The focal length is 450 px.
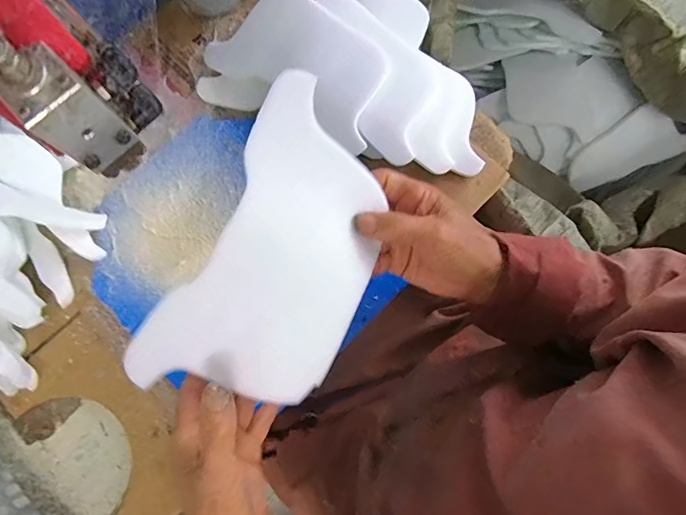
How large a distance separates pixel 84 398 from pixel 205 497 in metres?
0.288

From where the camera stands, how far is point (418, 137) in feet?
1.725

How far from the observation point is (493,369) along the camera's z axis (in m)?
0.441

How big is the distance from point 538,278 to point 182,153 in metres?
0.429

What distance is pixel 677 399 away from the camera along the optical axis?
21.3cm

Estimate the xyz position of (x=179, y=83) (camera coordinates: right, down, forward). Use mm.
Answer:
(-211, -224, 576)

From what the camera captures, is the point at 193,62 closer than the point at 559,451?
No

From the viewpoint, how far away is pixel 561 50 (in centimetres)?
76.0

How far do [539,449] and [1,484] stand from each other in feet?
1.946

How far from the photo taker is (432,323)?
0.570 m

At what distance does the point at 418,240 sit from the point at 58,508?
1.569 feet

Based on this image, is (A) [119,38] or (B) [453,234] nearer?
(B) [453,234]

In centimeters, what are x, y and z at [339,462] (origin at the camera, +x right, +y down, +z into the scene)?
(-0.5, 26.9, 58.6)

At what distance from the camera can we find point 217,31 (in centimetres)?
58.6

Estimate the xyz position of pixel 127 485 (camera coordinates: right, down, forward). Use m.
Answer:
(-0.230, 0.243, 0.477)

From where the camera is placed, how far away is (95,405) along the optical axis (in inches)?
19.55

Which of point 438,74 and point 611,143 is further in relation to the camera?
point 611,143

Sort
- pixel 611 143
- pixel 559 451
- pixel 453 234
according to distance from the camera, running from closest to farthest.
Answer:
pixel 559 451, pixel 453 234, pixel 611 143

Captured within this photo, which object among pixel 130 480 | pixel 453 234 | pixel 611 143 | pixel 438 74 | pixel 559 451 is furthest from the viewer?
pixel 611 143

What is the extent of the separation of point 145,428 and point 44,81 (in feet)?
1.273

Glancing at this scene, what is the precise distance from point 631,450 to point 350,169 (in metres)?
0.240

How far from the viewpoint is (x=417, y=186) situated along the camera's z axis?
359 millimetres

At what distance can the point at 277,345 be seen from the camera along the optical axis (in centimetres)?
33.0
